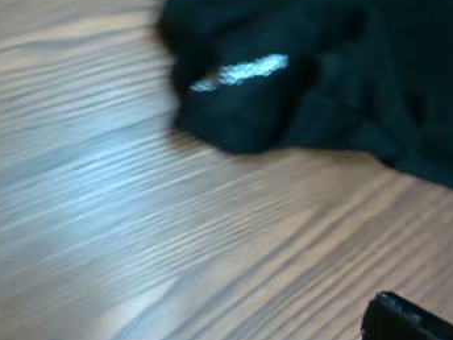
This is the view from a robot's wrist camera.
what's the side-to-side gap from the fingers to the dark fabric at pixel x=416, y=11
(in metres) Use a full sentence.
The sideways correction needed to align the end effector with the dark fabric at pixel x=416, y=11 is 0.191 m to the right.
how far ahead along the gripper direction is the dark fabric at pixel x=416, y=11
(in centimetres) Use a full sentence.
For the fingertips to be even with the dark fabric at pixel x=416, y=11, the arm must advance 26.7 cm.
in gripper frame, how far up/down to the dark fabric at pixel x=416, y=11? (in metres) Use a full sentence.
For the arm to point straight at the dark fabric at pixel x=416, y=11, its up/down shift in the gripper's frame is 0.029 m up.
